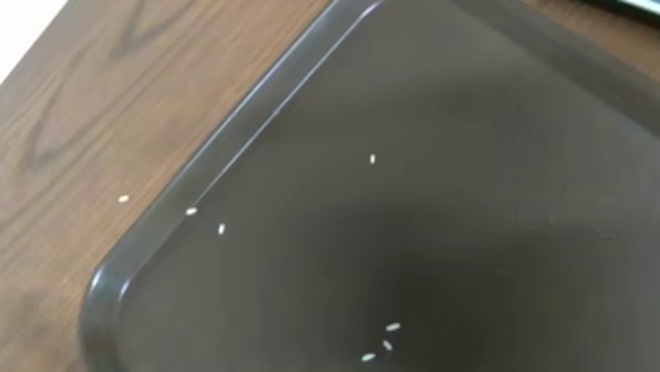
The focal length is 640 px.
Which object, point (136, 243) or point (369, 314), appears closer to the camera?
point (369, 314)

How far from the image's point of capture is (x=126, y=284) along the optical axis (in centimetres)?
39.1

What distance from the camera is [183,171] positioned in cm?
38.9

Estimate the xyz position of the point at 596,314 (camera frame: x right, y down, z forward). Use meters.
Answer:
(0.109, 0.053, 0.251)

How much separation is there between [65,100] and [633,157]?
1.319 feet

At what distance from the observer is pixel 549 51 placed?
0.30 metres

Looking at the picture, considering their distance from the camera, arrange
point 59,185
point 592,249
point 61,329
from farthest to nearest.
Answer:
point 59,185, point 61,329, point 592,249

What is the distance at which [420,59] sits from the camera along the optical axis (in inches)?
13.41

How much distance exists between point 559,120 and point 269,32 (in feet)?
0.65

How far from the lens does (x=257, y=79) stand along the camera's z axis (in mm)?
381

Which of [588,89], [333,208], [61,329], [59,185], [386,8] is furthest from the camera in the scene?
[59,185]

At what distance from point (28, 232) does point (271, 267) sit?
216mm

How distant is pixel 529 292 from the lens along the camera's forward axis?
0.880ft

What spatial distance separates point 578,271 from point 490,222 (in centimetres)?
4.6

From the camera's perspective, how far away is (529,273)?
10.69 inches

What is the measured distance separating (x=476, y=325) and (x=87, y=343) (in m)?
0.23

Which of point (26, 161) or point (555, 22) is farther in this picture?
point (26, 161)

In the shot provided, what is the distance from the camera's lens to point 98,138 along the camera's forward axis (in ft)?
1.50

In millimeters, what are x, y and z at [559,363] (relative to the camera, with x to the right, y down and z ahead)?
(94, 73, 252)

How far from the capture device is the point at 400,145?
328 mm

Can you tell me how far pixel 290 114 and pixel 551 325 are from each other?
0.19 m

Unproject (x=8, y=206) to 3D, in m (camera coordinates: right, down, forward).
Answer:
(-0.235, 0.016, 0.482)

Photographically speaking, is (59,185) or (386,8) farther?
(59,185)
